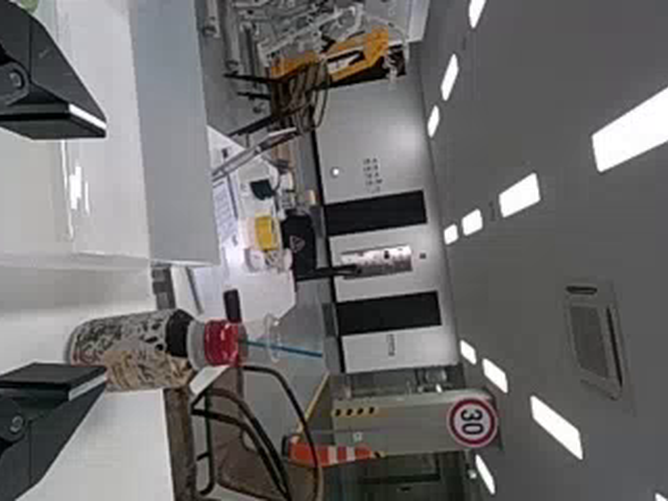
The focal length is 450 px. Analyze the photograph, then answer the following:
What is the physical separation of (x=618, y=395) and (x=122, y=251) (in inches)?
147.76

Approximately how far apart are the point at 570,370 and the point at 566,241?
3.686 feet

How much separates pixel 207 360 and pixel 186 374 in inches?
0.80

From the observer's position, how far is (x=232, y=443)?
175.4 centimetres

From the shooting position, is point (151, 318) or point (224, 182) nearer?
point (151, 318)

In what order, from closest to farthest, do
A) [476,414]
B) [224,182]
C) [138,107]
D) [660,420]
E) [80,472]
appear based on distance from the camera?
[80,472] → [138,107] → [224,182] → [660,420] → [476,414]

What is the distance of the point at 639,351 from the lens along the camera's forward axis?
3061 mm

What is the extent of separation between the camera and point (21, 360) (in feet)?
1.021

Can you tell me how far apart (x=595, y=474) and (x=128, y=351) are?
4460 mm

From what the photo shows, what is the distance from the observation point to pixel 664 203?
269.8 cm

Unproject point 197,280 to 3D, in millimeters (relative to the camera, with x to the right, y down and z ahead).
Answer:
(-282, 62, 916)

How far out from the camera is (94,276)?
0.412 m

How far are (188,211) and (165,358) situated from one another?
21.9cm

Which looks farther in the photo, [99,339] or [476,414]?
[476,414]

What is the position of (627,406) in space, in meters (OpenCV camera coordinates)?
(2.018, 1.076, 3.257)

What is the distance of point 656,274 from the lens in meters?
2.822

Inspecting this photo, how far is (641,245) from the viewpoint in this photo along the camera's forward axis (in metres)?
2.941

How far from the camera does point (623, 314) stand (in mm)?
3192

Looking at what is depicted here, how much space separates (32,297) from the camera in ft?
1.077

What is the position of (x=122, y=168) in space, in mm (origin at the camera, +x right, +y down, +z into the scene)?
(-235, -91, 485)

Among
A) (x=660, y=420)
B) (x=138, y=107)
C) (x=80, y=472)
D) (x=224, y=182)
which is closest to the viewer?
(x=80, y=472)

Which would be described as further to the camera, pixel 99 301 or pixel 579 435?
pixel 579 435

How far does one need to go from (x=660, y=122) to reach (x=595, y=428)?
94.62 inches
